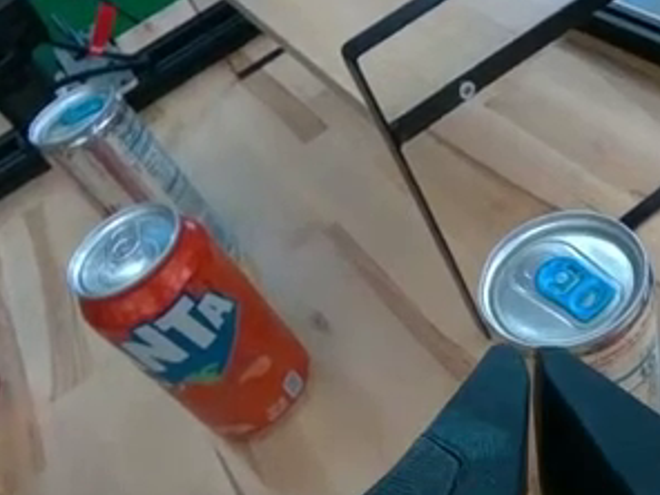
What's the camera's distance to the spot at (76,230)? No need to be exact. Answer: 62 centimetres
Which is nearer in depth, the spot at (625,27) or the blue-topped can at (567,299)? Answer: the blue-topped can at (567,299)
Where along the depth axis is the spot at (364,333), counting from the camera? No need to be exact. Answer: 41 centimetres
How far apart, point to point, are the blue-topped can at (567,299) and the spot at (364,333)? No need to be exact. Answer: 22 centimetres
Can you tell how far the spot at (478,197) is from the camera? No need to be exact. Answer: 44 centimetres
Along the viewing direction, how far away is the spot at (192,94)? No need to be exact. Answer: 70 centimetres
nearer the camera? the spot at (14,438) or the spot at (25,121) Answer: the spot at (14,438)
